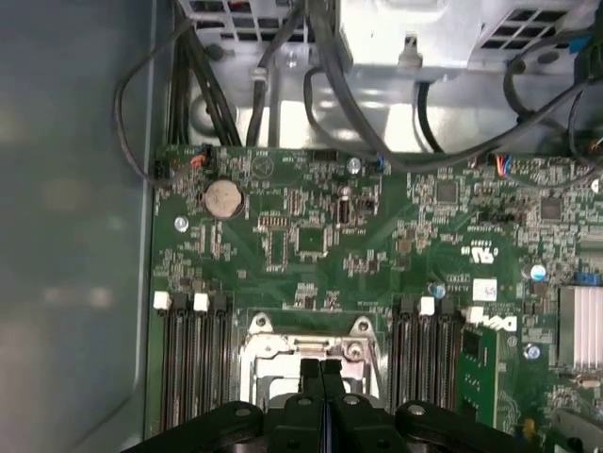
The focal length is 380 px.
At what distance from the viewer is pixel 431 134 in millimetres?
208

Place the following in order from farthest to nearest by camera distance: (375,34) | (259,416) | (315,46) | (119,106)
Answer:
(315,46) → (119,106) → (375,34) → (259,416)

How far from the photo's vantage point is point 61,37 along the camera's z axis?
0.128 m

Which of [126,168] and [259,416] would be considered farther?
[126,168]

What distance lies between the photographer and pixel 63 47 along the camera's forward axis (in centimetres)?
12.9

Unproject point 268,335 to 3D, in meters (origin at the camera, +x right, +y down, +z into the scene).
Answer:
(-0.016, 0.056, 0.200)

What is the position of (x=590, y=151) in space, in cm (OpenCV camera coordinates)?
(15.8, -4.3, 20.1)

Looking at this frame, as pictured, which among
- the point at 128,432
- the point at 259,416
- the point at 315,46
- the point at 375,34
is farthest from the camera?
the point at 315,46

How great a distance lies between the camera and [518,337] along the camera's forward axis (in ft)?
0.666

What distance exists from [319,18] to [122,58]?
0.096 metres

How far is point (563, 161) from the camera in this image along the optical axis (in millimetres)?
205

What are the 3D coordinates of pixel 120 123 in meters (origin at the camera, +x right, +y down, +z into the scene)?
(-0.081, -0.049, 0.168)

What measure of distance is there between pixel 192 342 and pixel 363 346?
9.2 cm

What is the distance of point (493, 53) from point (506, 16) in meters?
0.036

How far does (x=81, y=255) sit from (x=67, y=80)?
6.5 centimetres

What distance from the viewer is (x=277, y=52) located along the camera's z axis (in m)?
0.220

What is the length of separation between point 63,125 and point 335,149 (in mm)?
129

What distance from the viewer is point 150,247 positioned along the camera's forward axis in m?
0.208

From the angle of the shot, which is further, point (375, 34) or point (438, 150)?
point (438, 150)

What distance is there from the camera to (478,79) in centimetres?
22.2

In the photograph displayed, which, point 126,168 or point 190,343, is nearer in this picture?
point 126,168

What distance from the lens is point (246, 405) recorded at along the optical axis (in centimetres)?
11.0

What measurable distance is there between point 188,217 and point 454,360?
0.534ft
